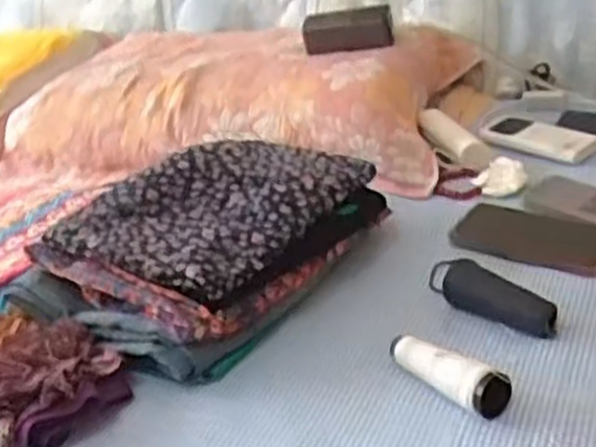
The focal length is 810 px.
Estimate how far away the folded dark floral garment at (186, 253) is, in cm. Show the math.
Edges: (29, 251), (386, 208)
Actual span: about 36.9 cm
Span in the image = sqrt((386 - 29)^2 + (251 - 208)^2) = 360 px
Distance = focal length * actual span / span in the image = 810 * 36.9 / 360 = 83.0 cm
